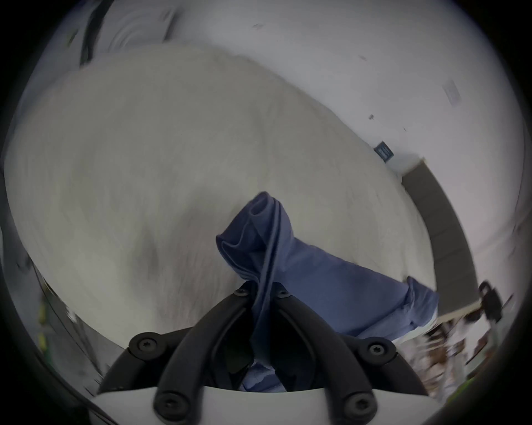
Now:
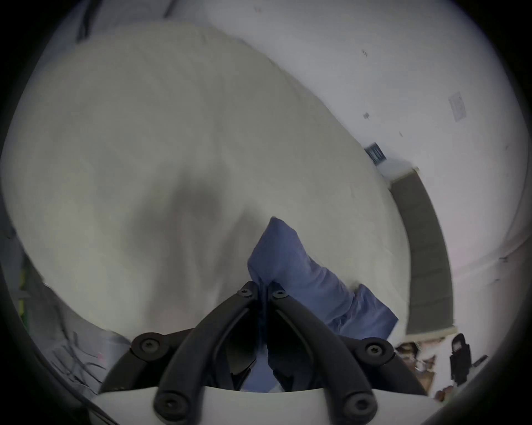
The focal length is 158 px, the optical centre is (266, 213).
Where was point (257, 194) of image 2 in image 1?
[315, 201]
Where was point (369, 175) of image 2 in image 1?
[383, 173]
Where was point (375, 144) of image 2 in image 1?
[382, 143]
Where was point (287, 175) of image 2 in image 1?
[329, 182]
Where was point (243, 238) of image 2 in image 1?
[316, 240]
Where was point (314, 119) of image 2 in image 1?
[330, 128]
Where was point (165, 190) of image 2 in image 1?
[244, 203]
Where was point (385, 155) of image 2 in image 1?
[393, 151]
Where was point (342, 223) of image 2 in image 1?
[375, 220]
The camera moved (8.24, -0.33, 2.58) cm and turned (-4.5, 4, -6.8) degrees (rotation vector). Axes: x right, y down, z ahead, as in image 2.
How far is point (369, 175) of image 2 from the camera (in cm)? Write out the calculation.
In image 1: (383, 173)
Lens distortion: too large to triangulate
Depth ≈ 71.9 cm
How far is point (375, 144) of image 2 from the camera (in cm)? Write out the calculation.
In image 1: (382, 143)
Lens distortion: too large to triangulate
Depth ≈ 93.8 cm
